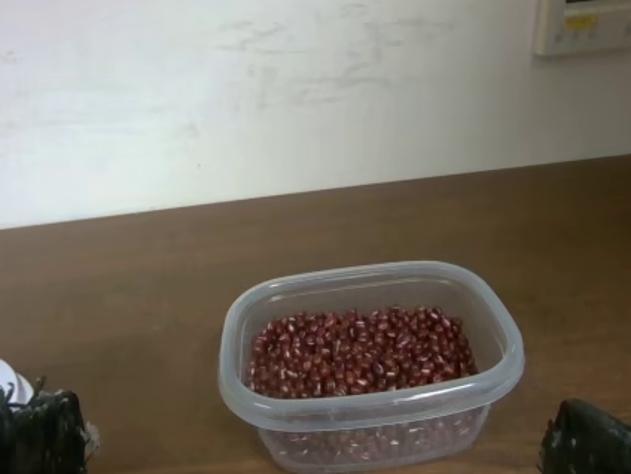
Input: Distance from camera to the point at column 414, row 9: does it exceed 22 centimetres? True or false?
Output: True.
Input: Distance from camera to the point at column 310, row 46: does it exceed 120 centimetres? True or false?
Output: False.
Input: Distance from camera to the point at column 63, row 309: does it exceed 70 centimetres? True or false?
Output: False.
